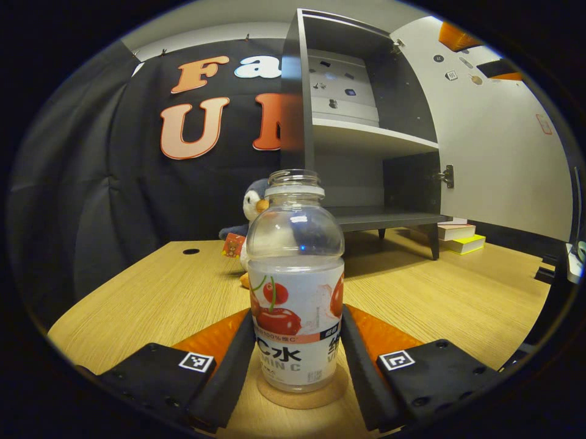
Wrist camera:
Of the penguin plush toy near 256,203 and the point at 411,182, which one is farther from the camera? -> point at 411,182
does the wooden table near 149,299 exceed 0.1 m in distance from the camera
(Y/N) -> Y
